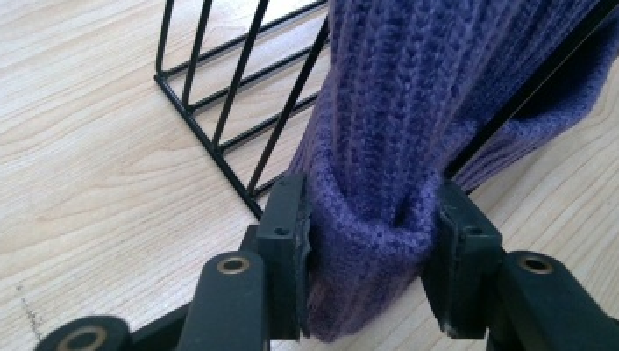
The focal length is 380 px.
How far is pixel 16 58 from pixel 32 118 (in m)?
0.048

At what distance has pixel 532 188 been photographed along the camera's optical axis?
0.199m

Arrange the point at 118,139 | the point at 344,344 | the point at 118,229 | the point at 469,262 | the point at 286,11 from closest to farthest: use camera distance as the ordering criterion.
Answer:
the point at 469,262
the point at 344,344
the point at 118,229
the point at 118,139
the point at 286,11

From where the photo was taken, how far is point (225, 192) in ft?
0.628

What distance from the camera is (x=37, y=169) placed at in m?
0.194

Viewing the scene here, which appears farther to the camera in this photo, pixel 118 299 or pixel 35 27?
pixel 35 27

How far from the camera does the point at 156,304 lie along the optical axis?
0.165m

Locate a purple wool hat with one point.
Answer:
(442, 85)

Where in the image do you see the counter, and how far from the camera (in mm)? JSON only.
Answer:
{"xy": [65, 148], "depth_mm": 200}

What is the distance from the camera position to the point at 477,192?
0.197m

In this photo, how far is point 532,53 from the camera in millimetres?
80

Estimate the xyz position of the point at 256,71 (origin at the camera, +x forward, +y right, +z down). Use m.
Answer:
(0.229, -0.031, -0.062)

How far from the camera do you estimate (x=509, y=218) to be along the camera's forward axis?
7.48 inches

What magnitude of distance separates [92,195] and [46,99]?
0.070 m

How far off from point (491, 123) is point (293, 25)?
0.191m

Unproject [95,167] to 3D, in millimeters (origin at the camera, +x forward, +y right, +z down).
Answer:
(195, -108, -4)

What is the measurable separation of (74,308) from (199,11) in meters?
0.189

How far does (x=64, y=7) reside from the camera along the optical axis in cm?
24.9

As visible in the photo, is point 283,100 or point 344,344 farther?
point 283,100
